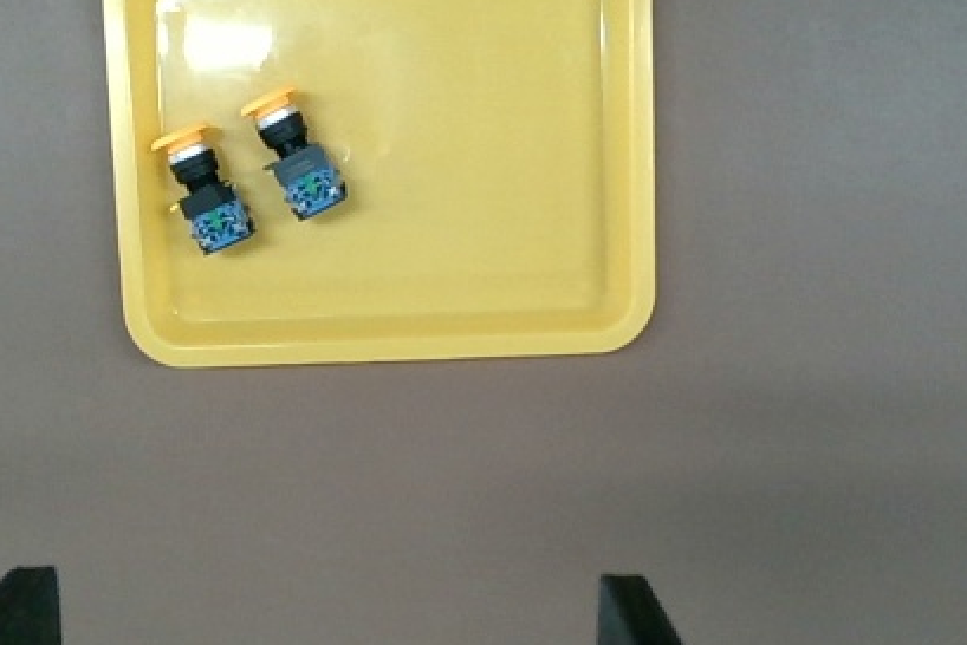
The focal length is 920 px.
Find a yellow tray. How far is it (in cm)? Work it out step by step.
Pixel: (469, 62)
Opposite edges: (114, 154), (651, 134)
Span in the image = √((651 − 114)² + (154 − 134)²) = 537 px
Actual span ≈ 33.3 cm
Distance from the camera = focal length × actual span / span in the image = 920 × 33.3 / 537 = 57.1 cm
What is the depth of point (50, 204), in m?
0.600
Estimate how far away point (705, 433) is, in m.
0.605
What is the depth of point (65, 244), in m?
0.602
